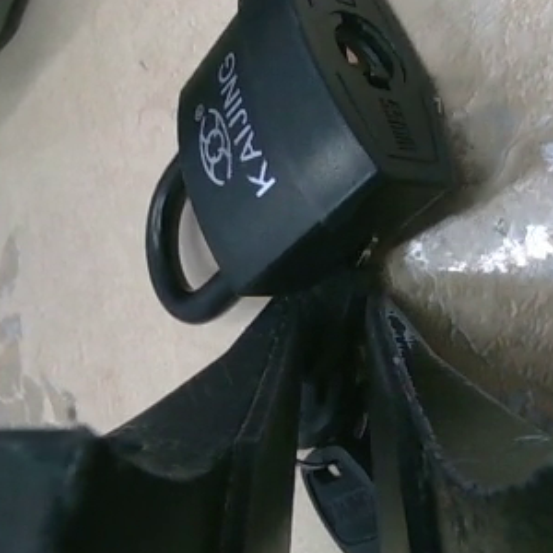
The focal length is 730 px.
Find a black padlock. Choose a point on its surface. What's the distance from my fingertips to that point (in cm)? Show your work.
Where the fingertips would meet: pixel (334, 314), depth ≈ 14.9 cm
Black padlock: pixel (299, 152), depth ≈ 12.4 cm
Ahead = object depth − fingertip depth = 12.4 − 14.9 = -2.5 cm
Right of the fingertips ≈ -0.6 cm
Down from the fingertips ≈ -3.1 cm
Straight-line distance = √(ahead² + right² + down²) = √((-2.5)² + (-0.6)² + (-3.1)²) = 4.0 cm
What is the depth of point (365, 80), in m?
0.13
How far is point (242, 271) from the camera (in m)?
0.14
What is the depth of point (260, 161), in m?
0.13
